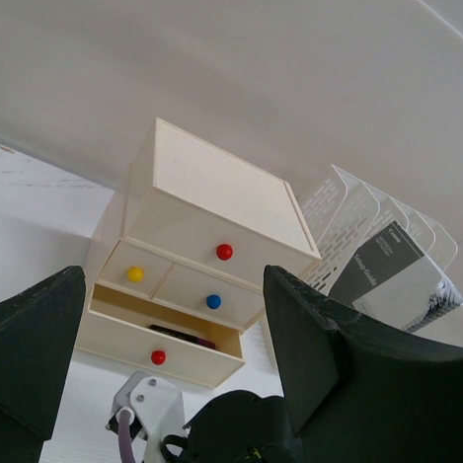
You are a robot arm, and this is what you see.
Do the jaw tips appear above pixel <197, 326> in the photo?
Yes.
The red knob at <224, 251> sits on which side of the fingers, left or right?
Right.
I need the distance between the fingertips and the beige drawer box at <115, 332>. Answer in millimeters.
343 mm.
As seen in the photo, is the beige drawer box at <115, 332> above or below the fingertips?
Below.
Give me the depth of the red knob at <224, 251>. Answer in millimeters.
440 mm.
